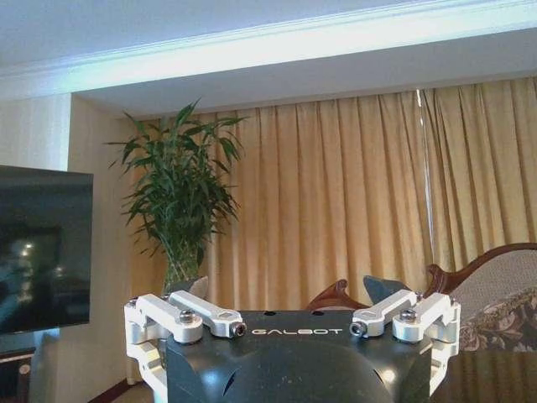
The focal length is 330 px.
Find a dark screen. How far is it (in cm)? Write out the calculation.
Pixel: (42, 248)
Edge pixels: (46, 170), (46, 329)
Size in the image = 329 - 170 = 159 px
Real size ≈ 93.5 cm
Depth = focal length × real size / size in the image = 330 × 93.5 / 159 = 194.1 cm
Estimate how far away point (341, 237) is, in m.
2.620
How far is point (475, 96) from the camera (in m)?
2.622
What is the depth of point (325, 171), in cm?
272.7
